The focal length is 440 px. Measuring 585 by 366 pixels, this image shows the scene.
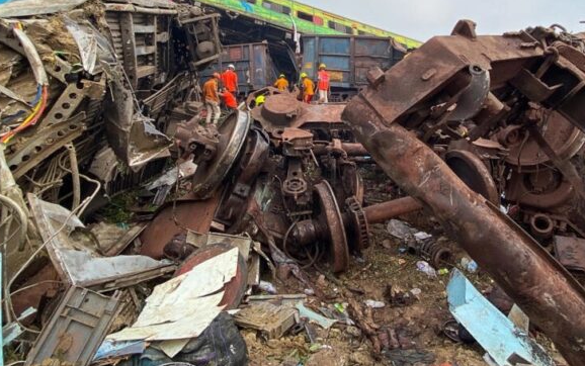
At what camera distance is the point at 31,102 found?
317 centimetres

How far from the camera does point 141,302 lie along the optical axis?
318 centimetres

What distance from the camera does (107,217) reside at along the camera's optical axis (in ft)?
16.5

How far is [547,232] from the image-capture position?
15.0ft

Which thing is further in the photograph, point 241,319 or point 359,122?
point 241,319

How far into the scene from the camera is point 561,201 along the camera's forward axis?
4686 mm

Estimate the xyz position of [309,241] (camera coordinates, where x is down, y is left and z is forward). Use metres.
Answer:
(0.55, -0.16, 4.18)

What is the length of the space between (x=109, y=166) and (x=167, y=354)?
2.80 m

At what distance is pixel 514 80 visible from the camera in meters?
2.16

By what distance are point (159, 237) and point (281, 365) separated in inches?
86.9

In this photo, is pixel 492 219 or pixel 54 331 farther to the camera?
pixel 54 331

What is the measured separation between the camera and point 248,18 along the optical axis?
44.4ft

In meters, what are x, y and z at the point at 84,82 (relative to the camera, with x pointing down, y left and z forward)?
(-0.81, 1.68, 3.42)

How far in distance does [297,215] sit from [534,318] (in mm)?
2919

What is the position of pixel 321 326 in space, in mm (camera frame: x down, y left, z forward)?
(1063, -212, 3293)

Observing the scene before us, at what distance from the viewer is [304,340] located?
3.07 meters

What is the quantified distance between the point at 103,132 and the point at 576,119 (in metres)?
3.95

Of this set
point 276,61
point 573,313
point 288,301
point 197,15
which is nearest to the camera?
point 573,313

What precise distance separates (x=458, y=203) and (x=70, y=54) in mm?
3252

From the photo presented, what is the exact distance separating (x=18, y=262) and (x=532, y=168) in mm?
4861

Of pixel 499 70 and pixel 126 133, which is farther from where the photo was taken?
pixel 126 133

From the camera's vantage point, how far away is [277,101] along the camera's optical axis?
5.71 metres

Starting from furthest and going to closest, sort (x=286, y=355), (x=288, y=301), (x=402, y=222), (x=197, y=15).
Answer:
(x=197, y=15) > (x=402, y=222) > (x=288, y=301) > (x=286, y=355)
